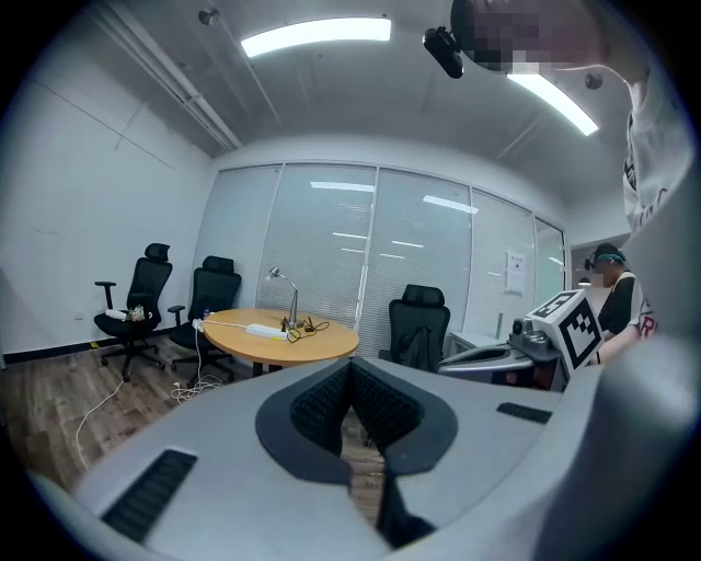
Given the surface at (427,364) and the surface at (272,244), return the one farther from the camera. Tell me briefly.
It's the surface at (272,244).
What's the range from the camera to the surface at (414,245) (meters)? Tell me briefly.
1.52 metres, roughly.
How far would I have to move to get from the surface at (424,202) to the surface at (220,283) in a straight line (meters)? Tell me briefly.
Looks like 2.28 metres.
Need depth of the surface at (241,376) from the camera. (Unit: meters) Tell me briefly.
About 1.38 metres.
